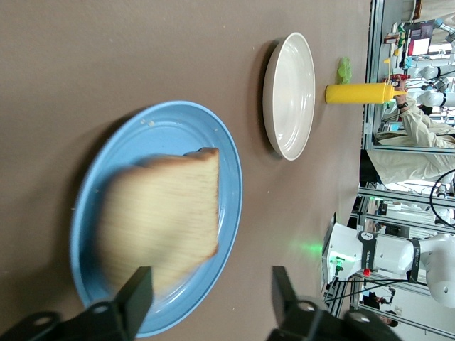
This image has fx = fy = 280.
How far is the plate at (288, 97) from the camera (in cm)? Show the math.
True size: about 19.1 cm
Opposite edges: (288, 35), (288, 159)
Size in the image = 159 - 35 = 124 px
Distance from the camera = focal length * true size / size in the image = 280 * 19.1 / 124 = 43.1 cm
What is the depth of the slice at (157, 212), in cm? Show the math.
True size: about 10.7 cm
Opposite edges: (157, 294), (158, 158)
Size in the image = sqrt((158 - 157)^2 + (294 - 158)^2) = 136 px
Distance from the camera = focal length * true size / size in the image = 280 * 10.7 / 136 = 22.0 cm
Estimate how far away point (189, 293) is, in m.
0.280
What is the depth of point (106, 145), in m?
0.174
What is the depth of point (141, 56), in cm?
21.4
